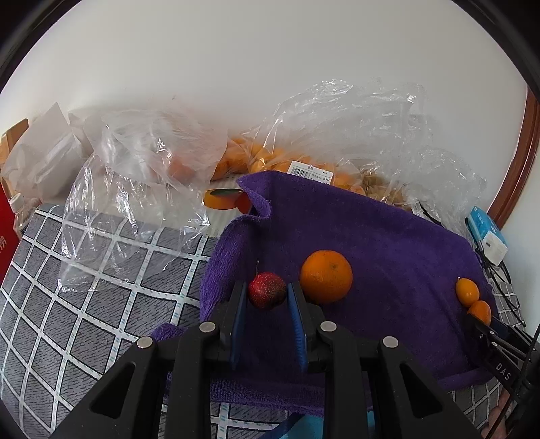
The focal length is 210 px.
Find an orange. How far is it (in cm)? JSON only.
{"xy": [325, 273], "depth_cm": 14.0}
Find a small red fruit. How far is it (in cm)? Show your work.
Pixel: (267, 290)
Edge pixels: (267, 272), (267, 309)
Apparent span = 309 - 272 = 37 px
Actual span ≈ 2.1 cm
Depth = focal length * actual span / apparent span = 210 * 2.1 / 37 = 11.9 cm
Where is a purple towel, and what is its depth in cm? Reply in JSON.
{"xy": [407, 264], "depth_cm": 19.7}
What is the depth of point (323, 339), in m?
0.072
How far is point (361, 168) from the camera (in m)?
0.283
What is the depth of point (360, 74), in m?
0.234
